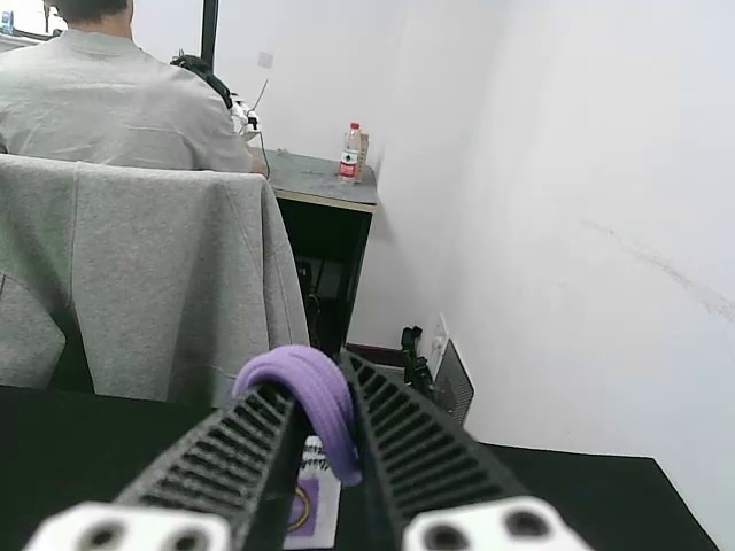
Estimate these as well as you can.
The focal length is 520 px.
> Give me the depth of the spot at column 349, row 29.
182.9 cm
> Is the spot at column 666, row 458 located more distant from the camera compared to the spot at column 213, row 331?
nope
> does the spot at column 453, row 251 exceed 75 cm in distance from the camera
yep
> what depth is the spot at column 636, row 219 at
82.4 cm
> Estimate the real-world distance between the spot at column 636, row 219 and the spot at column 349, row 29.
135.0 cm
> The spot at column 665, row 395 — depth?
69.7 cm
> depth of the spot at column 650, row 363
73.5 cm
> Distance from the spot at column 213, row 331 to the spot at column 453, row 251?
102.3 cm
